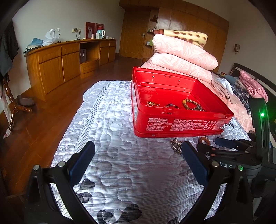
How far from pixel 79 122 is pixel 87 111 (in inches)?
1.40

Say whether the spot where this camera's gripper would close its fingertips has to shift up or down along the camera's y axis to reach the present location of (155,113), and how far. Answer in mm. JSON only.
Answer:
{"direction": "up", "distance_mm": 33}

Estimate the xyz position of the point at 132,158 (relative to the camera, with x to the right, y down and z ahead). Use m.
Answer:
(-0.010, 0.070, 0.154)

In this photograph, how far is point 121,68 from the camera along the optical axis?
2293 millimetres

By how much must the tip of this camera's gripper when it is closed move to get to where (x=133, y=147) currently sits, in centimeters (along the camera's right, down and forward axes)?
(-0.9, 2.3, 4.2)

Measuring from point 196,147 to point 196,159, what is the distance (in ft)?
0.44

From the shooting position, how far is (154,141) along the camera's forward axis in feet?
0.62

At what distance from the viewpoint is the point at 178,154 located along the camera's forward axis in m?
0.17

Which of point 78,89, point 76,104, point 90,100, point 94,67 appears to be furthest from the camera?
point 94,67

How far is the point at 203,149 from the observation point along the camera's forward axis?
0.16 m

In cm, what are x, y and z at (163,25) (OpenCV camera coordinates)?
(74.5, -265.3, 234.6)

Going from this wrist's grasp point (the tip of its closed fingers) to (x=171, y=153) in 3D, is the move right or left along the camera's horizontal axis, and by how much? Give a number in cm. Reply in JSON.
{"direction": "right", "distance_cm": 5.9}

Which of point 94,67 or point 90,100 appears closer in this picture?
point 90,100

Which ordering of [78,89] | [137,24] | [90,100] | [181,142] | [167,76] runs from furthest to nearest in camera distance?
[137,24] → [78,89] → [167,76] → [90,100] → [181,142]

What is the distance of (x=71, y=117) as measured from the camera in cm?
88.3

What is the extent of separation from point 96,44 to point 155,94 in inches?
84.26

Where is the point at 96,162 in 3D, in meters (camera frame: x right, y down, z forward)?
(-0.063, 0.074, 0.136)

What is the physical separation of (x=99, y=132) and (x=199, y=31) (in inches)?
148.11

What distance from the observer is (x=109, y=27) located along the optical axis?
7.699ft

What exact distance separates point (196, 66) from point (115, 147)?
997mm

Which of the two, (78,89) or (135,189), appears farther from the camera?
(78,89)

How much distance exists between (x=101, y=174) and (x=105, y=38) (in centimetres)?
265.3

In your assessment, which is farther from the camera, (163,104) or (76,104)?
(76,104)

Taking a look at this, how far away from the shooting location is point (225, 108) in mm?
221

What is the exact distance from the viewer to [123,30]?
305.1 centimetres

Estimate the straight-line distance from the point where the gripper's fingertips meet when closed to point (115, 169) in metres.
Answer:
0.06

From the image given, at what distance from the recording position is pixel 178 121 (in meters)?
0.17
